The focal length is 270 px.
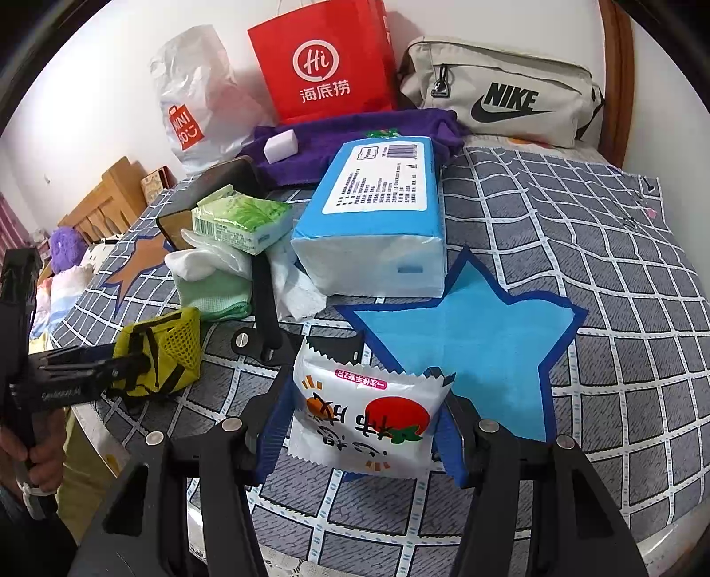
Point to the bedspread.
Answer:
(621, 310)

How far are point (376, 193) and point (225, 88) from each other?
18.36 inches

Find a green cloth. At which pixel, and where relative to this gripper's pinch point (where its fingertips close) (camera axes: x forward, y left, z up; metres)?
[213,292], offset (0.059, 0.114, 0.044)

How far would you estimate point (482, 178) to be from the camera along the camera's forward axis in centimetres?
25.8

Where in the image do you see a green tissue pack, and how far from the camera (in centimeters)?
(242, 219), 17.6 centimeters

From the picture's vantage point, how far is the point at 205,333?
0.638 ft

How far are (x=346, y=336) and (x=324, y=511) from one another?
0.103 metres

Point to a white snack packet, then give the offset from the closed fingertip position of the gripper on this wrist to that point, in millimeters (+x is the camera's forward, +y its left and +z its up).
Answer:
(364, 421), offset (-38, 0, -6)

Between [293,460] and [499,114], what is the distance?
1.624 ft

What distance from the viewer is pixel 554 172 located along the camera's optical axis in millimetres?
261

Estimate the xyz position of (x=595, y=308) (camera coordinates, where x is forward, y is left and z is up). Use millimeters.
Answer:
(138, -164, -4)

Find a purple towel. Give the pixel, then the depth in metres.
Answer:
(355, 132), 0.407 metres

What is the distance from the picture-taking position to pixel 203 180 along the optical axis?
0.262 m

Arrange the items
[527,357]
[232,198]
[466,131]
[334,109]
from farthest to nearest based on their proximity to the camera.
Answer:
[334,109]
[466,131]
[232,198]
[527,357]

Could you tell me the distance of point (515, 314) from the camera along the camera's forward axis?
150 millimetres

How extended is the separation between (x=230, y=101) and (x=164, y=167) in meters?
0.531

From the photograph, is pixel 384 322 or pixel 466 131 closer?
pixel 384 322

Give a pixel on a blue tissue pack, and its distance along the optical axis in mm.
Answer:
[377,221], 147 mm

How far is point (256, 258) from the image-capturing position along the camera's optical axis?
191mm

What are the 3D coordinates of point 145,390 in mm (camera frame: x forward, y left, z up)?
(145, 157, -64)

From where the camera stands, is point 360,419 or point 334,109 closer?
point 360,419

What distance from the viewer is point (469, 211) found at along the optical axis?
0.227m

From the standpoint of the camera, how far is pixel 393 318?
0.559 ft
